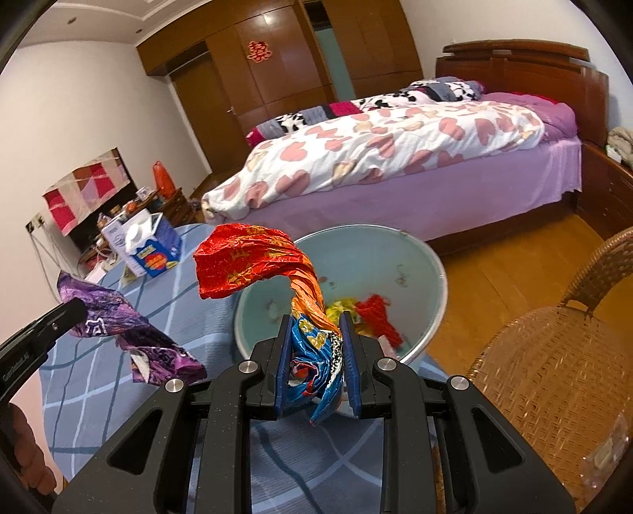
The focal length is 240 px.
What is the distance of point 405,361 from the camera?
15.7 cm

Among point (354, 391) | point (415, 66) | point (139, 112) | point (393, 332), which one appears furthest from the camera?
point (415, 66)

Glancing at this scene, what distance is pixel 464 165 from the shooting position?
69.6cm

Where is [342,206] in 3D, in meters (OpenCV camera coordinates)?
(0.096, -0.174, 0.787)

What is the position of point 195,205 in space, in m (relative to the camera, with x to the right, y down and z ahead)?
(-1.307, -0.605, 2.454)

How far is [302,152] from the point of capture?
759 mm

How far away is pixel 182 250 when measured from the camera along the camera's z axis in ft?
1.328

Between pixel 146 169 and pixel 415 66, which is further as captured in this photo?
pixel 415 66

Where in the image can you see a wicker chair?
(554, 356)

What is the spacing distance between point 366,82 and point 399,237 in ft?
11.080

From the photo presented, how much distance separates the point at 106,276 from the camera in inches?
18.96

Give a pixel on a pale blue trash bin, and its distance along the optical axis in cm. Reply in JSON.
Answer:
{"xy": [396, 253], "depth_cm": 29.6}

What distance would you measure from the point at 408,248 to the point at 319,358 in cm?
20.9

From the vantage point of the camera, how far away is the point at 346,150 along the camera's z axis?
719 millimetres

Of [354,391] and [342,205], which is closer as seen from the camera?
[354,391]

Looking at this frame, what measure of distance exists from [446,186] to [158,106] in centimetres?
368.1

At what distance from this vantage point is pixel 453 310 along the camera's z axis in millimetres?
786

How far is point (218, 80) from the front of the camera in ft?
9.059

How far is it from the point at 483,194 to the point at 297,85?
280.8 cm
